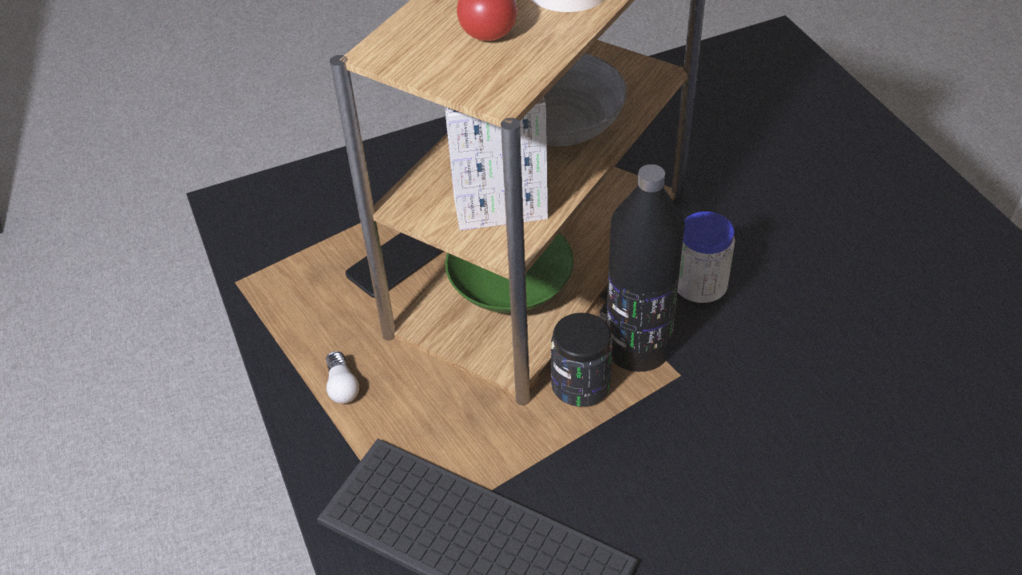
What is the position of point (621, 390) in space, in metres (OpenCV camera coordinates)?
(0.144, 0.135, 1.413)

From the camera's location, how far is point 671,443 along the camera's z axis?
1.35m

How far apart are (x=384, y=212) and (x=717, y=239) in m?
0.45

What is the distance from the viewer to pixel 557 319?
148.9 centimetres

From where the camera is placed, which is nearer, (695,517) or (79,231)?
(695,517)

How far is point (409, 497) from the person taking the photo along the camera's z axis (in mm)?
1300

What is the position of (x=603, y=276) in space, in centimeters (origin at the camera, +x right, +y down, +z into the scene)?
(13.1, -1.5, 153.9)

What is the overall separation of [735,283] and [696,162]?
26.3 cm

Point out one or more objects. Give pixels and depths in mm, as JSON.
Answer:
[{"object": "jar", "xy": [706, 257], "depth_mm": 1440}, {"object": "keyboard", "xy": [456, 524], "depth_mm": 1269}]

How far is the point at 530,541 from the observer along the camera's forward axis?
1.25 metres

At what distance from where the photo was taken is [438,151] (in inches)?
54.85

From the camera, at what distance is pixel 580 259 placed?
1564mm

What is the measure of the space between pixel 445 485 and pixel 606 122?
48.7 cm

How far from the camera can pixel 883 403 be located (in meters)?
1.39

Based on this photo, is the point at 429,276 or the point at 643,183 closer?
the point at 643,183

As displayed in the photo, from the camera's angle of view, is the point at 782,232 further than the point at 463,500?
Yes

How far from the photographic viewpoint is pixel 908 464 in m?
1.32

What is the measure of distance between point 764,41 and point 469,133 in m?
0.93
